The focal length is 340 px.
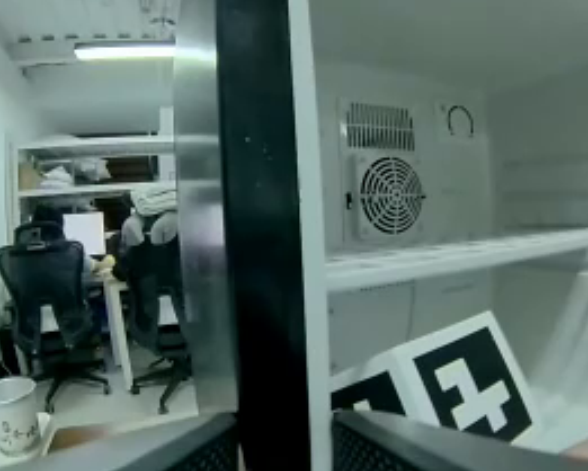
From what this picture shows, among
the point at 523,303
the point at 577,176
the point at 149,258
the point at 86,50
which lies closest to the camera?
the point at 577,176

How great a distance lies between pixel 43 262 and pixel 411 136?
210.6 cm

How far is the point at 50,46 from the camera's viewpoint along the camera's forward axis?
8.915 feet

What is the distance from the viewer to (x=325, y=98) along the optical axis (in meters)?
0.328

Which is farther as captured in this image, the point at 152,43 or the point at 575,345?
the point at 152,43

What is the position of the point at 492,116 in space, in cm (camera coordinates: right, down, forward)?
(26.1, -15.8, 40.0)

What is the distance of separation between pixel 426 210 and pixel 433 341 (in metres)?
0.265

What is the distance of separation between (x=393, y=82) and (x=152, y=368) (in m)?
2.602

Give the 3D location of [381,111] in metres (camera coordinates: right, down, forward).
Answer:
(0.096, -0.135, 0.353)

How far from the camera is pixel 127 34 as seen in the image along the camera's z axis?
9.518ft

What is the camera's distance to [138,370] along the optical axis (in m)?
2.340

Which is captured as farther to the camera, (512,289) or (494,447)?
(512,289)

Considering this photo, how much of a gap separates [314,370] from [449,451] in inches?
1.99

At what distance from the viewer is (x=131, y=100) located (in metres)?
3.344

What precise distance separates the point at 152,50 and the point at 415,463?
3260 mm

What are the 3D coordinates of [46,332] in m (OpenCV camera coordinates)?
(-1.553, 0.607, 1.796)

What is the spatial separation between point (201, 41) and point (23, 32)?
3.935 metres

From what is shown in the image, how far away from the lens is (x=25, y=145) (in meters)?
2.636

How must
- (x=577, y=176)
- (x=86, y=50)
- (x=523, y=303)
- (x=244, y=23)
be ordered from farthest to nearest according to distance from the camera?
(x=86, y=50) → (x=523, y=303) → (x=577, y=176) → (x=244, y=23)

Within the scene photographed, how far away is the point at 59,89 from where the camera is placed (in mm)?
3101

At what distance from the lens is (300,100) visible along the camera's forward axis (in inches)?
3.72

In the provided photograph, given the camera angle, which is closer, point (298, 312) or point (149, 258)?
point (298, 312)

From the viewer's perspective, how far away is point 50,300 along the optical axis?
176.0 cm
